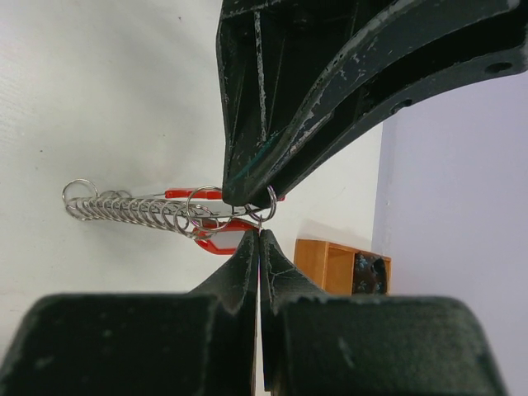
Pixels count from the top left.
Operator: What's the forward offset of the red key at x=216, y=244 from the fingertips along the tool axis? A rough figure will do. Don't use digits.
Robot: One centimetre.
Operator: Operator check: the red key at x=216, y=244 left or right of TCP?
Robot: Left.
